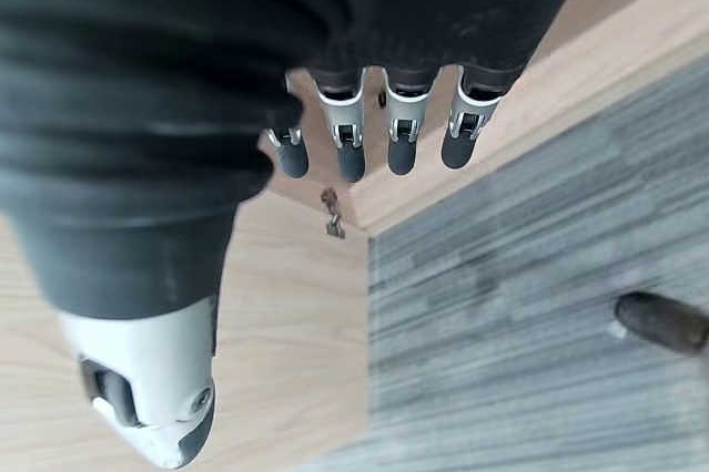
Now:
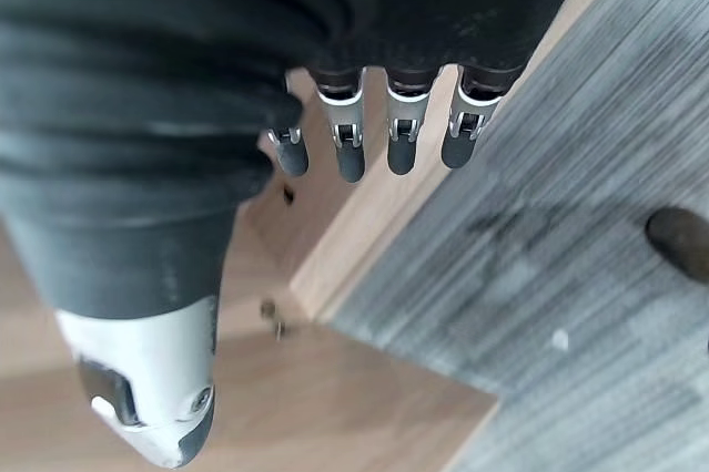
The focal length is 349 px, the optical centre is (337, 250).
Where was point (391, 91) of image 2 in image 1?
on the gripper
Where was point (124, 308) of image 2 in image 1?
on the gripper
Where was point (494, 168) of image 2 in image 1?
[627, 155]
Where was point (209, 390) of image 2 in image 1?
on the gripper
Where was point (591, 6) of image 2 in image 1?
out of view
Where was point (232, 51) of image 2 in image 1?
on the gripper
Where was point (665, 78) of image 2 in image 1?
out of view
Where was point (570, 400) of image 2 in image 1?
[612, 411]
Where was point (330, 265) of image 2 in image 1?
[402, 199]
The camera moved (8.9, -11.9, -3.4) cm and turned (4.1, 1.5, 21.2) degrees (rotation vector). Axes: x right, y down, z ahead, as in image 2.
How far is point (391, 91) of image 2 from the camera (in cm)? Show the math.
In image 1: it moves with the camera, so can't triangulate
Depth by eye ≈ 14.0 cm
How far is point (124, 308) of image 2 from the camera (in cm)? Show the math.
In image 1: it moves with the camera, so can't triangulate
Depth by eye ≈ 5.6 cm
